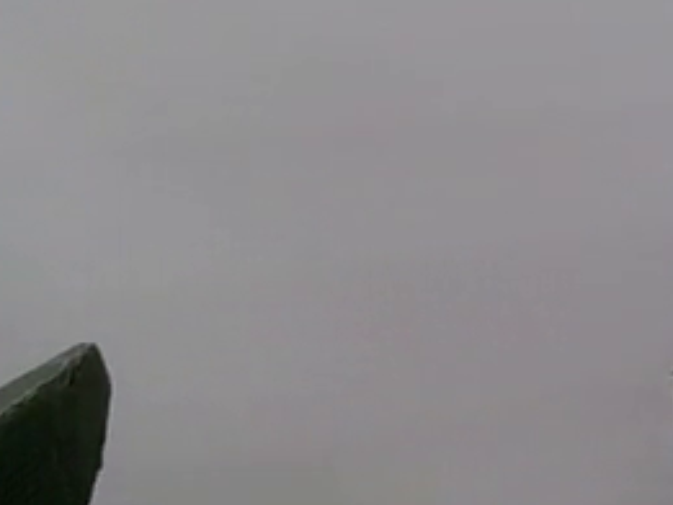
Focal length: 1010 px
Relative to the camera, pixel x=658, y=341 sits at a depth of 108.9 cm.
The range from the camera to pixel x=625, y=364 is 108.3 cm.
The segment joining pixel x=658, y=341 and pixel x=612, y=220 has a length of 16.0 cm.
